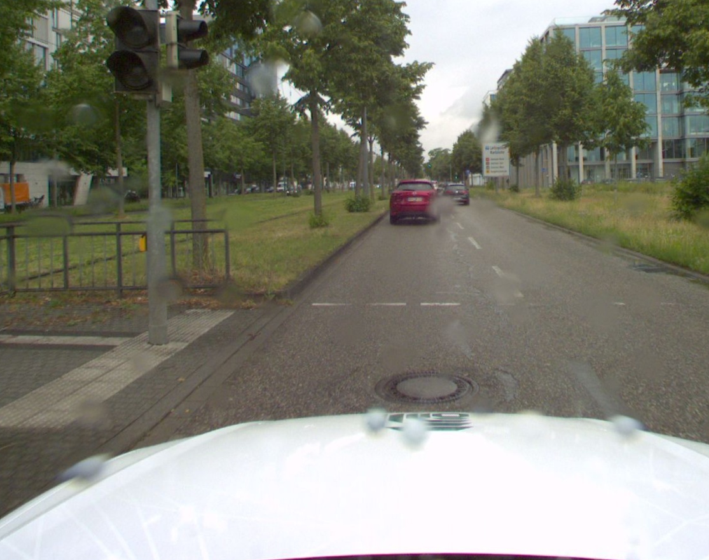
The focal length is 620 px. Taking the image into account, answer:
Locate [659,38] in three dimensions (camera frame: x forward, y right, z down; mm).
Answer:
(15536, 8443, -6496)

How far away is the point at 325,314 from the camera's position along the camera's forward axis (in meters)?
7.36

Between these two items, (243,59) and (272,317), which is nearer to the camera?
(272,317)

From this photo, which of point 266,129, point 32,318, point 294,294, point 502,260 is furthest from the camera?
point 266,129

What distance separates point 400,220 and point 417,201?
133 inches

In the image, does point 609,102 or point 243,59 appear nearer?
point 243,59

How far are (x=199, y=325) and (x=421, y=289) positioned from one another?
10.7 feet

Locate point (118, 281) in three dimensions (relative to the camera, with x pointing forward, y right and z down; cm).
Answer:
(959, -343, -2)

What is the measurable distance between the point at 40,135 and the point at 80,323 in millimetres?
38154

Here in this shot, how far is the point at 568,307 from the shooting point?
7.34 m

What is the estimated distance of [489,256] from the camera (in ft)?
40.7

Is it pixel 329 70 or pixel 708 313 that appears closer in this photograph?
pixel 708 313

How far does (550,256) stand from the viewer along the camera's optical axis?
12338 millimetres

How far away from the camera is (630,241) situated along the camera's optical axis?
13.3m

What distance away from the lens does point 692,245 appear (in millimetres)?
10411

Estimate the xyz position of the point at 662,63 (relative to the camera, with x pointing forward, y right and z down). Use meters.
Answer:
(16.77, 9.15, -6.25)

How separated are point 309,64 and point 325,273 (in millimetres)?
6972

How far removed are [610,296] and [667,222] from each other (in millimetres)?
9476

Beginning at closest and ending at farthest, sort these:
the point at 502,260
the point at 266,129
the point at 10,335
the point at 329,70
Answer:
the point at 10,335 → the point at 502,260 → the point at 329,70 → the point at 266,129

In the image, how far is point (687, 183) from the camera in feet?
58.8

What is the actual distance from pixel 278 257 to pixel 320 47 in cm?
796

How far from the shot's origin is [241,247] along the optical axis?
44.4 feet

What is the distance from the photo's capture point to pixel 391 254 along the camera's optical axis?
1303 centimetres
